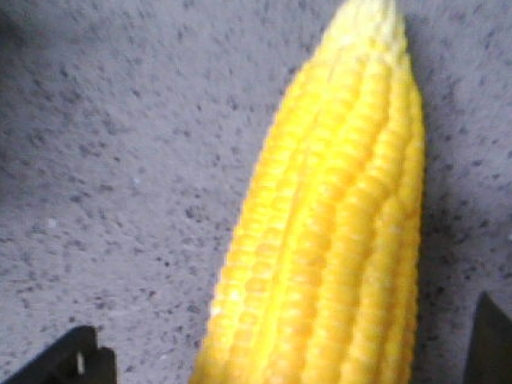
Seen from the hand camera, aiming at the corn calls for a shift up.
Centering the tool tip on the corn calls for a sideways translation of 8 mm to the right.
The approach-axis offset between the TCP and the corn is 20 mm.
